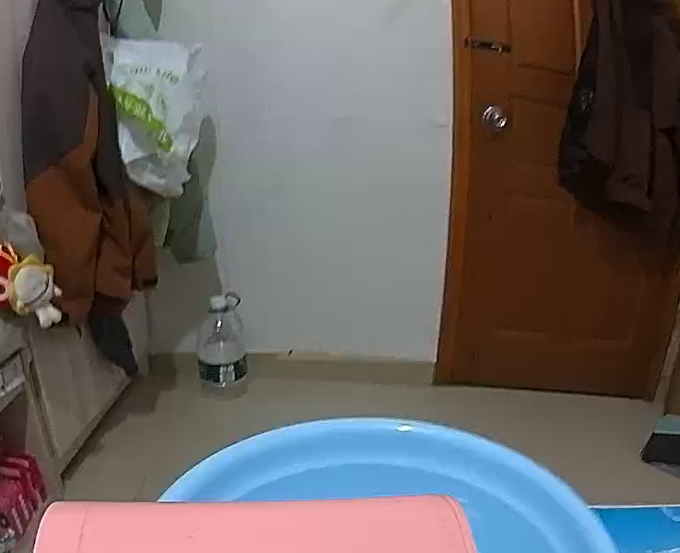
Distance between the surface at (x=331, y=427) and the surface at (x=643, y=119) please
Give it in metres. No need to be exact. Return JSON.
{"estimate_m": 1.45}
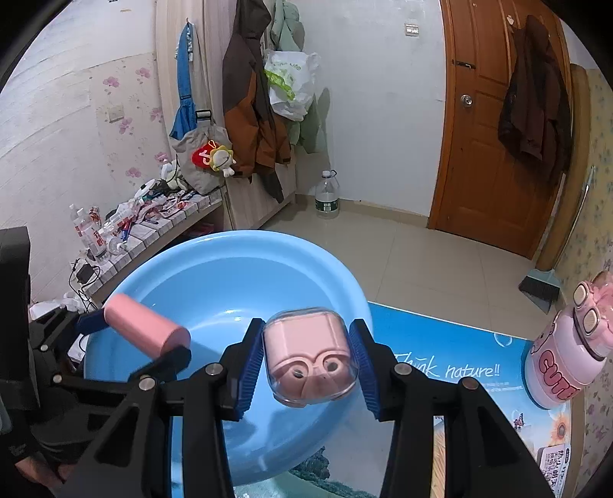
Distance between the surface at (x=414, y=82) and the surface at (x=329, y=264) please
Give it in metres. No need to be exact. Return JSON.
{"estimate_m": 1.39}
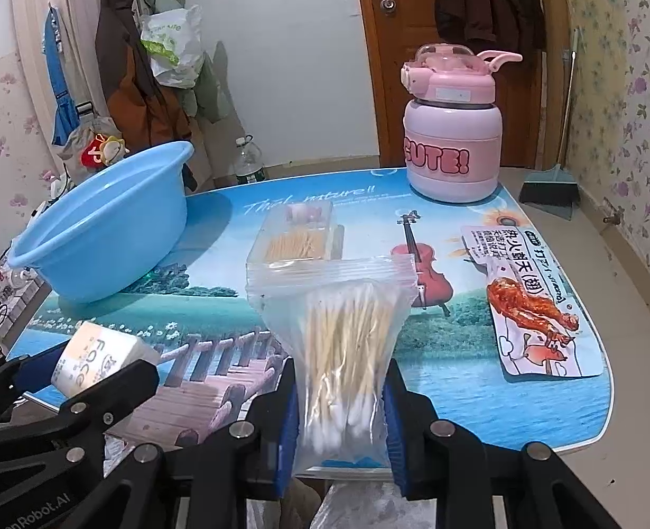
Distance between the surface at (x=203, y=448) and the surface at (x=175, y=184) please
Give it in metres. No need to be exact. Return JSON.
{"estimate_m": 0.30}
